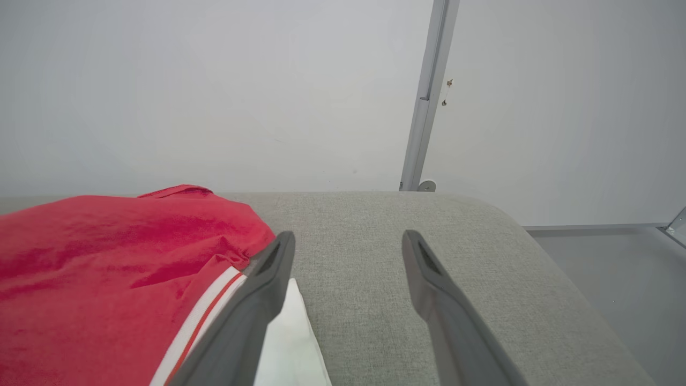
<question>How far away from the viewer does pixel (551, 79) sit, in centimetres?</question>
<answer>51.8 cm</answer>
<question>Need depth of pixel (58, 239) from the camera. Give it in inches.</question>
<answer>8.5 in</answer>
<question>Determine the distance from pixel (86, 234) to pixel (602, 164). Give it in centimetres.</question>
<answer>99.9 cm</answer>
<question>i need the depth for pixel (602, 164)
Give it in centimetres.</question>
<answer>65.3 cm</answer>
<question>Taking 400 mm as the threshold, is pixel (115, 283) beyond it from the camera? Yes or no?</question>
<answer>no</answer>
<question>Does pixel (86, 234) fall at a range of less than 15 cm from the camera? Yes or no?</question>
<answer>no</answer>
